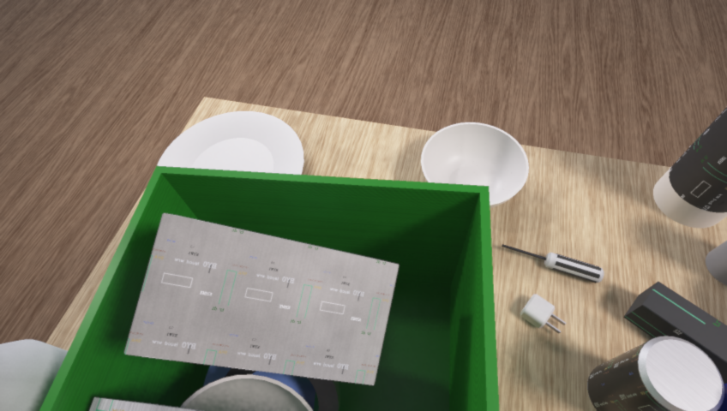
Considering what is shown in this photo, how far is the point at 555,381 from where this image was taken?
0.466 meters

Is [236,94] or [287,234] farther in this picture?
[236,94]

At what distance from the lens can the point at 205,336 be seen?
26.9 cm

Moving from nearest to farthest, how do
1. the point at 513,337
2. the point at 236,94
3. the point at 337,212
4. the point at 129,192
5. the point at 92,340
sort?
the point at 92,340 < the point at 337,212 < the point at 513,337 < the point at 129,192 < the point at 236,94

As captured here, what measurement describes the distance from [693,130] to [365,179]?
6.805 feet

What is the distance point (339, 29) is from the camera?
2.360 m

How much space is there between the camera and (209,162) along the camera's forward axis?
66.4 cm

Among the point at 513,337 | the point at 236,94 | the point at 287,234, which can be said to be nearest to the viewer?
the point at 287,234

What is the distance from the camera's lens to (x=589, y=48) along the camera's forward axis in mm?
2142

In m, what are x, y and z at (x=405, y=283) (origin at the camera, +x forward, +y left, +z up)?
(0.535, -0.054, -0.101)

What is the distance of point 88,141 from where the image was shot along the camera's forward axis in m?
2.017

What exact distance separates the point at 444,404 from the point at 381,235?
0.666 feet

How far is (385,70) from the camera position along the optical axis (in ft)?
7.060

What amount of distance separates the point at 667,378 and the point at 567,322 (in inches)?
5.87

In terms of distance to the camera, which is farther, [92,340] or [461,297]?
[461,297]

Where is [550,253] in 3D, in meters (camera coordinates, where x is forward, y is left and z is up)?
(0.529, -0.239, -0.061)

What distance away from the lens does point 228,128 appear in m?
0.692

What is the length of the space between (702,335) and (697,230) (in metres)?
0.176

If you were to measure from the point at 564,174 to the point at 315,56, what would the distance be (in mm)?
1890

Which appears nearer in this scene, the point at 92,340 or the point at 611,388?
the point at 92,340

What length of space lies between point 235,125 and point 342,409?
0.471m

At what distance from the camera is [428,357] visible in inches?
19.11

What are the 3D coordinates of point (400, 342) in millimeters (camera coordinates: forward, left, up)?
(497, -45, -164)
